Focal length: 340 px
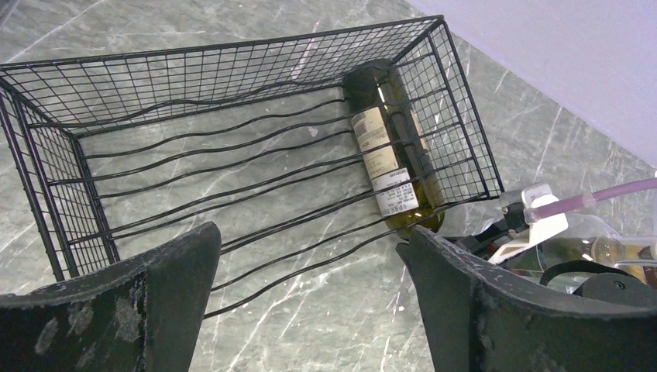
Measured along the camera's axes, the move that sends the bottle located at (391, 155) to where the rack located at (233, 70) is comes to 0.187 m to the left, 0.104 m up and 0.016 m forward.
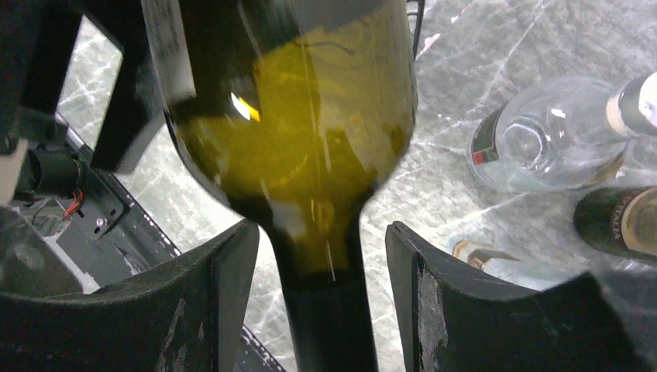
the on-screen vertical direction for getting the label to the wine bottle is down
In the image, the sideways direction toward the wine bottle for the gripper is right.
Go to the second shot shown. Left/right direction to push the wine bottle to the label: left.
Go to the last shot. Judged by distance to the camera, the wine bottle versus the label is farther.
